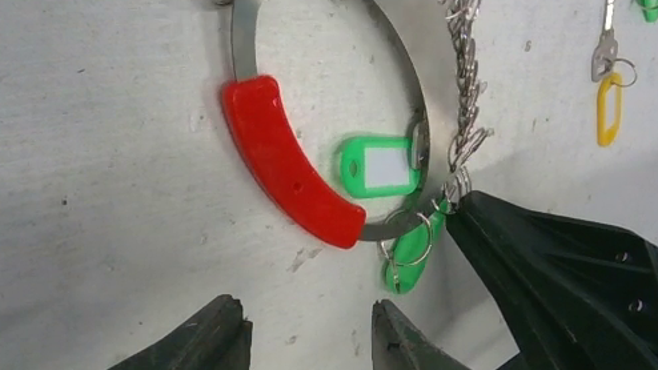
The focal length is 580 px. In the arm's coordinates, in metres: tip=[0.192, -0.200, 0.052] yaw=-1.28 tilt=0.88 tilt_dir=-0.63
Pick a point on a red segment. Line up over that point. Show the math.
Red segment: at (285, 163)
Spot straight below the gripper: (208, 254)
Offset right in the image ≈ 0.026 m
Offset up in the image ≈ 0.027 m
Image right, in the arm's axes = (cos(yaw), sin(yaw)) = (cos(-1.28), sin(-1.28)) = (0.287, -0.958)
Image up, in the arm's axes = (-sin(yaw), cos(yaw)) = (0.958, 0.287)
Move = offset right × image right + offset up × image up = 0.026 × (0.287, -0.958) + 0.027 × (0.958, 0.287) = (0.033, -0.017) m
New position = tip + move = (0.192, -0.200) + (0.033, -0.017) = (0.225, -0.217) m
Length of the move = √(0.033² + (-0.017)²) = 0.037 m
Lined up before the move (within 0.02 m)? 0.037 ≥ 0.02, so no
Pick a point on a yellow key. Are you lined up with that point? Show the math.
Yellow key: at (609, 109)
Spot straight below the gripper: (208, 254)
Offset right in the image ≈ 0.282 m
Offset up in the image ≈ 0.013 m
Image right, in the arm's axes = (cos(yaw), sin(yaw)) = (cos(-1.28), sin(-1.28)) = (0.287, -0.958)
Image up, in the arm's axes = (-sin(yaw), cos(yaw)) = (0.958, 0.287)
Move = offset right × image right + offset up × image up = 0.282 × (0.287, -0.958) + 0.013 × (0.958, 0.287) = (0.093, -0.266) m
New position = tip + move = (0.192, -0.200) + (0.093, -0.266) = (0.285, -0.466) m
Length of the move = √(0.093² + (-0.266)²) = 0.282 m
Lined up (within 0.02 m)? 0.282 ≥ 0.02, so no
